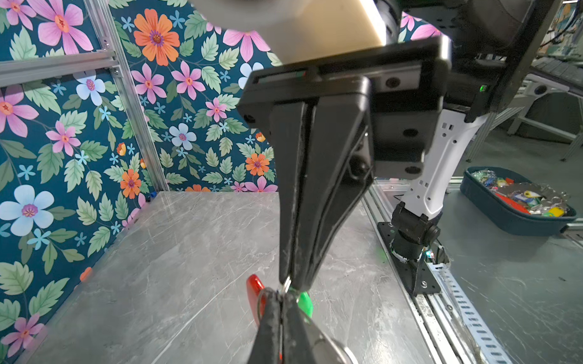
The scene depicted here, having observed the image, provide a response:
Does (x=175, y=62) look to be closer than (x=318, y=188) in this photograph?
No

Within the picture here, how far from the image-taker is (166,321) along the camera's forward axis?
0.41 meters

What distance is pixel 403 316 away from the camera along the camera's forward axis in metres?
0.43

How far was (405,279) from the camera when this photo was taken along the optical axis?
19.05 inches

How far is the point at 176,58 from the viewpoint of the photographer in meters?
0.59

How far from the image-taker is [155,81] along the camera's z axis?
24.28 inches

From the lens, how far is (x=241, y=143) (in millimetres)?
729

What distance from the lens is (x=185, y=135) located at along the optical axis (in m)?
0.71

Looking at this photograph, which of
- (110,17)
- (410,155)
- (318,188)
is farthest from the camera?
(110,17)

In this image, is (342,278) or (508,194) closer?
(342,278)

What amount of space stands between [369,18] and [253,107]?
0.07 metres

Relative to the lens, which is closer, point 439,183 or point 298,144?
point 298,144

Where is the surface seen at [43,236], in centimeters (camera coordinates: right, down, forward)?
(-50.3, 10.2, 40.6)

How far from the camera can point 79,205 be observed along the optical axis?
1.585ft

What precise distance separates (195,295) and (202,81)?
0.54m

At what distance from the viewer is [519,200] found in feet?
2.13

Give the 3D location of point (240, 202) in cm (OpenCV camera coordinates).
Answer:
(-17.1, 6.4, 70.0)

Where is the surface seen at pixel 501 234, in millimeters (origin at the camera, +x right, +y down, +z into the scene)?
(586, 138, 617)

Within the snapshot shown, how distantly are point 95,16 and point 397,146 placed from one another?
0.77 metres

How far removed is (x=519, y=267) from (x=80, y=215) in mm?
1059

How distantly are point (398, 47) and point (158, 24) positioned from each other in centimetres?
69.0

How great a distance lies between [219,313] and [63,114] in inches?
20.86

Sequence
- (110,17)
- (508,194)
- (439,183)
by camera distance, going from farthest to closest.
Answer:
(508,194) → (110,17) → (439,183)
